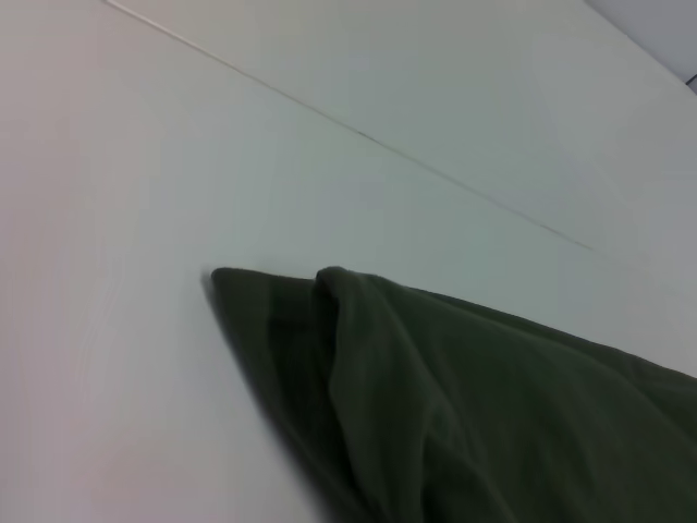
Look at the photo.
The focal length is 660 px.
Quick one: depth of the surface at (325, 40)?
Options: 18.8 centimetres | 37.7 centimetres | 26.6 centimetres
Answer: 37.7 centimetres
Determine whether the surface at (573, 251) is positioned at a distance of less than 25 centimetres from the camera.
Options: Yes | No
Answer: No
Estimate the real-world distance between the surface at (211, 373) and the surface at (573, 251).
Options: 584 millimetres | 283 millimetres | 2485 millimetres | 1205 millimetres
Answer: 283 millimetres
